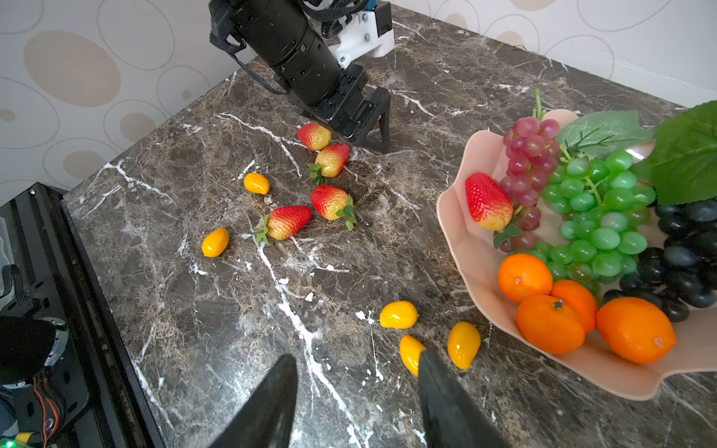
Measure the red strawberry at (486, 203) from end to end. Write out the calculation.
Actual size ≈ 6.0 cm
Opposite edges: (467, 178), (504, 227)
Apparent size = √((504 - 467)² + (227 - 178)²) = 61 px
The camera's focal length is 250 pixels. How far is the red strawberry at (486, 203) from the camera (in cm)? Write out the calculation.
Distance from the camera = focal length · actual size / apparent size = 250 · 6.0 / 61 = 24.6 cm
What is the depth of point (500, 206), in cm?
25.0
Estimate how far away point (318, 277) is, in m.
0.303
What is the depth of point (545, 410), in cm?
22.3
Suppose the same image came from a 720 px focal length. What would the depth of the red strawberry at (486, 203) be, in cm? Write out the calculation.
Distance from the camera = focal length · actual size / apparent size = 720 · 6.0 / 61 = 70.8 cm
